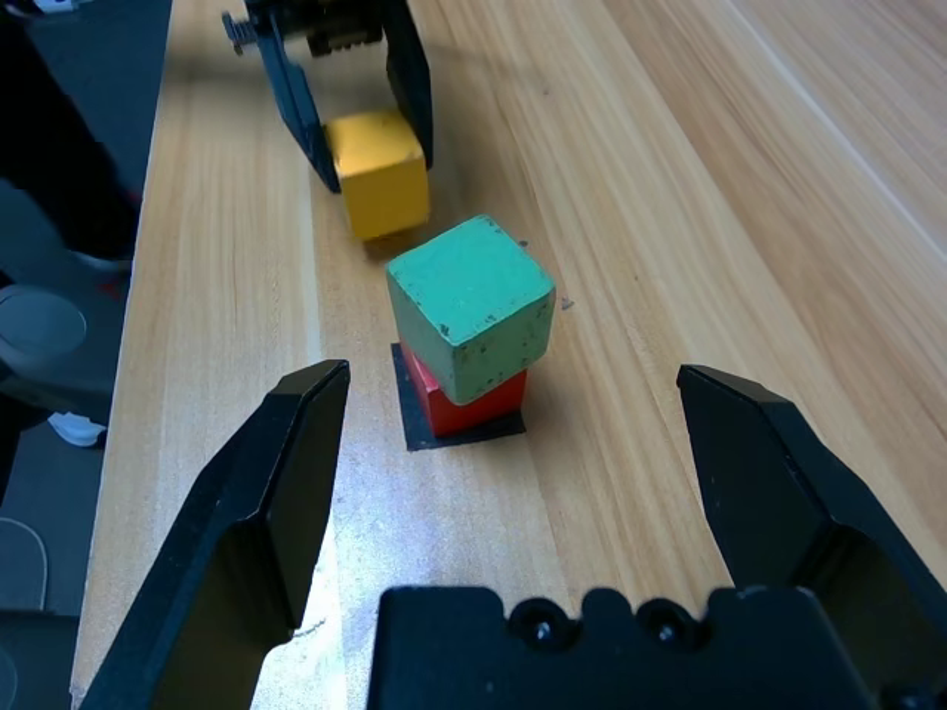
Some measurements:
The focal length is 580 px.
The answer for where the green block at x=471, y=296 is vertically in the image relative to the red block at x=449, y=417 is up.
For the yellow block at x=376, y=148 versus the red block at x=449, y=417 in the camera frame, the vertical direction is up.
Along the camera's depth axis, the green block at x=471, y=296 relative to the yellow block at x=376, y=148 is closer.
